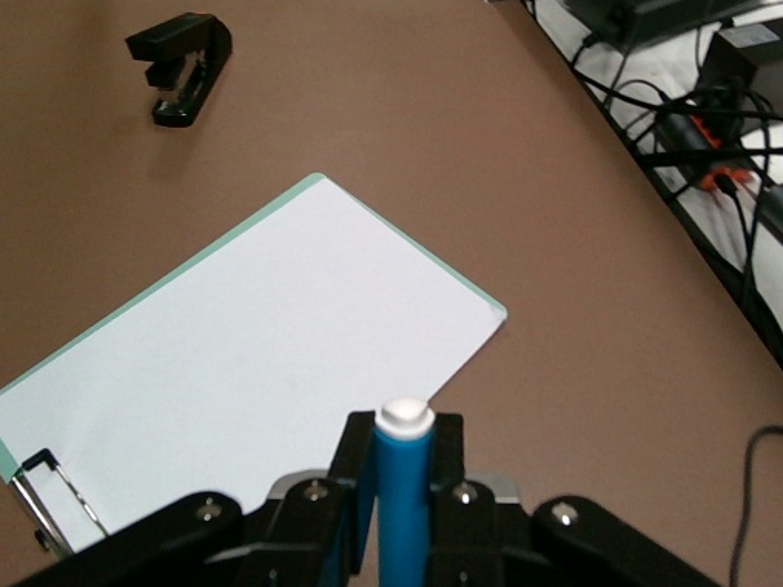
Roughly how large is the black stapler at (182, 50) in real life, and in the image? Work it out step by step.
Actual span ≈ 8.2 cm
Edge pixels: (171, 19), (202, 105)
Apparent span = √((202 - 171)² + (105 - 19)²) = 91 px
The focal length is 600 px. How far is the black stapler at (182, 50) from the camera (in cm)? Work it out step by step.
Distance = focal length · actual span / apparent span = 600 · 8.2 / 91 = 54.1 cm
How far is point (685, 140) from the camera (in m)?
0.551
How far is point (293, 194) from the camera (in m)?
0.520
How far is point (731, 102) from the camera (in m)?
0.522
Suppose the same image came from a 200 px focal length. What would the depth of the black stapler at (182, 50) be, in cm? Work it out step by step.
Distance = focal length · actual span / apparent span = 200 · 8.2 / 91 = 18.0 cm
